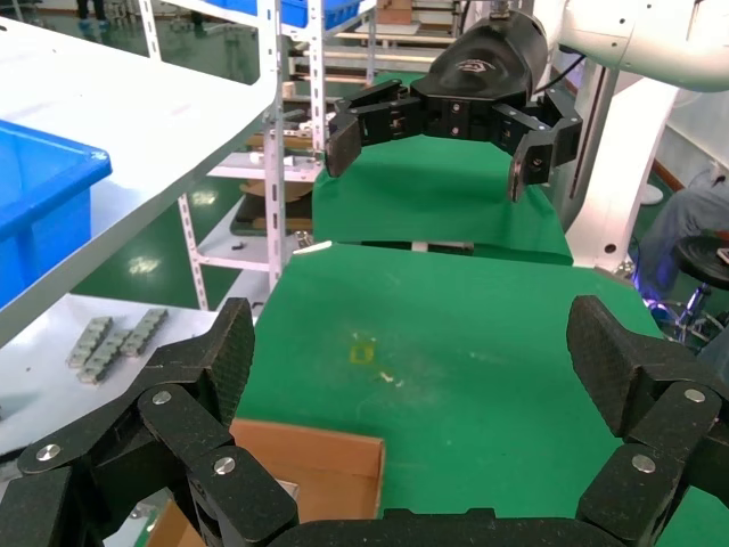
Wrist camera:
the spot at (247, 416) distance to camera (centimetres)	57.4
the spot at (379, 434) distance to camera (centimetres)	55.7
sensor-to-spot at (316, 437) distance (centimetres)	49.6
